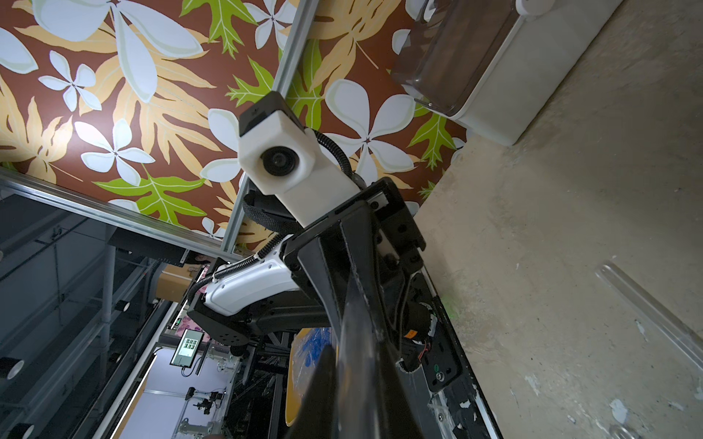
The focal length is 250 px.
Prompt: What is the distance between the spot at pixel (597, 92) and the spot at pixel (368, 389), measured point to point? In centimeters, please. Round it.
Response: 47

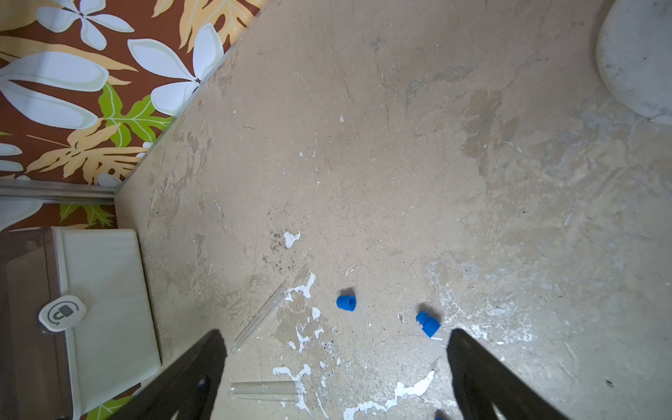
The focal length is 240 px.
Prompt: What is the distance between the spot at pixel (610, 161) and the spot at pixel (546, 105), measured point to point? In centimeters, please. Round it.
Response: 6

